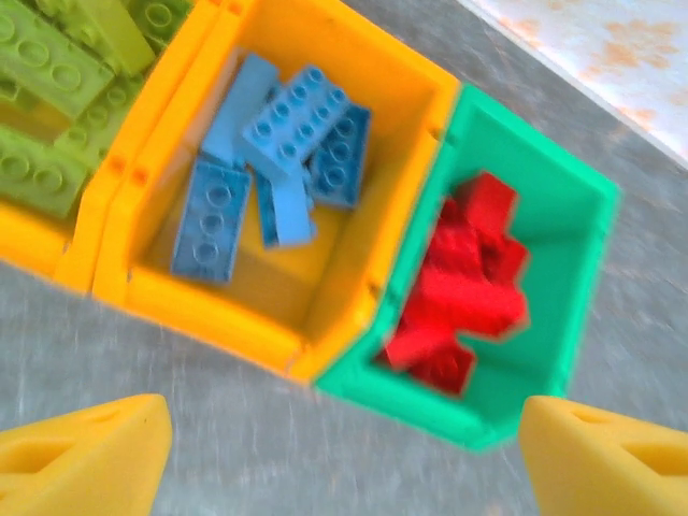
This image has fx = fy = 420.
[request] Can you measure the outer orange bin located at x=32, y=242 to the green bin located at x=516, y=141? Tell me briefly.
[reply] Around 251mm.
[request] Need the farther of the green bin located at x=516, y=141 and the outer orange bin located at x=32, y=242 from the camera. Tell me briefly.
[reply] The green bin.
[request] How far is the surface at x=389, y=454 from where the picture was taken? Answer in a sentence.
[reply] It's about 279mm away.
